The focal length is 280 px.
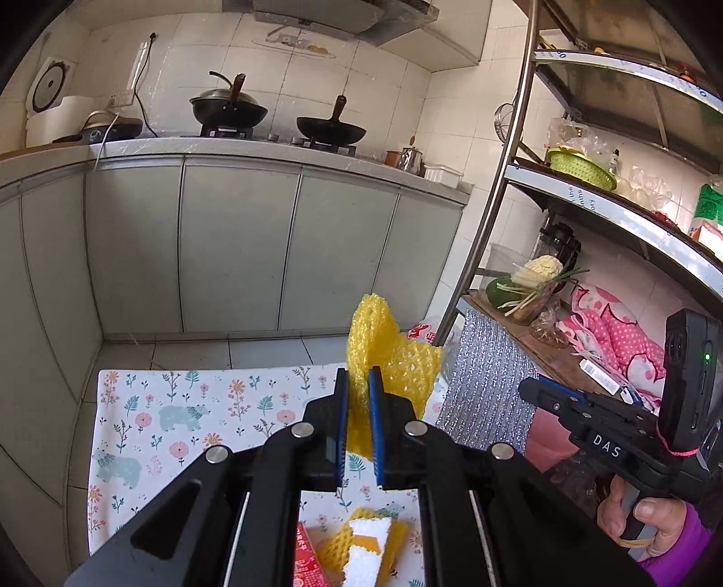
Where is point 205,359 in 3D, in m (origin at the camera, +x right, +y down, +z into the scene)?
(-0.601, 0.202, 0.949)

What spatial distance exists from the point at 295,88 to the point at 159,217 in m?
0.95

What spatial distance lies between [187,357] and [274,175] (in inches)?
29.29

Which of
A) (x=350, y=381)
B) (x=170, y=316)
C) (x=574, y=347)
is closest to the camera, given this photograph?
(x=350, y=381)

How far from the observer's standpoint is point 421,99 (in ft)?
4.36

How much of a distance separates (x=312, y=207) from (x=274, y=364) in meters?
0.61

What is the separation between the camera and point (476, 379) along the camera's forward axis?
0.22 meters

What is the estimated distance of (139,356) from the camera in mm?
826

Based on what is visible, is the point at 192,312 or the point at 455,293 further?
the point at 192,312

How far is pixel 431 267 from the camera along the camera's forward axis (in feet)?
4.22

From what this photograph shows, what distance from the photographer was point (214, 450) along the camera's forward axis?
63mm

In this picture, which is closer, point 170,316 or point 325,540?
point 325,540

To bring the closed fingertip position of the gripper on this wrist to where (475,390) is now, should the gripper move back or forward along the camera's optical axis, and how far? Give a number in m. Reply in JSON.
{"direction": "forward", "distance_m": 0.086}

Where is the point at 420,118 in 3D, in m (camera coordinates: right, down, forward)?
(0.367, -1.150, 1.391)

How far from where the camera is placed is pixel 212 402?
290 mm

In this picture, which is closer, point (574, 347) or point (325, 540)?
point (325, 540)

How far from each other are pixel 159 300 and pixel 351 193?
80.2 centimetres

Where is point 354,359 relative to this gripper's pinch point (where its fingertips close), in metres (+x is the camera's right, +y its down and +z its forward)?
(-0.002, -0.010, 0.002)

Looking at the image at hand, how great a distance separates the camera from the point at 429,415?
0.37 meters

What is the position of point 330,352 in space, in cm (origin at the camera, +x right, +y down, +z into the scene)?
(-12.9, 19.6, 119.0)

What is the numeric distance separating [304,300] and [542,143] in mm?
1182

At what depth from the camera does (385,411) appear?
0.09 meters

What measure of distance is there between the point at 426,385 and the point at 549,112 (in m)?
1.24

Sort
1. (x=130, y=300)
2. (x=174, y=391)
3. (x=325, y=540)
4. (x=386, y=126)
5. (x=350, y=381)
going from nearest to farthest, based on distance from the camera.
(x=350, y=381)
(x=325, y=540)
(x=174, y=391)
(x=130, y=300)
(x=386, y=126)

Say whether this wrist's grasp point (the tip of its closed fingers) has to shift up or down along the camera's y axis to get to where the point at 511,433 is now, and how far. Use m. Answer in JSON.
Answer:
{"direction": "down", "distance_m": 0.076}

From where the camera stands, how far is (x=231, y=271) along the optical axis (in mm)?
900

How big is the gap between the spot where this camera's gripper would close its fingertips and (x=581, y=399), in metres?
0.17
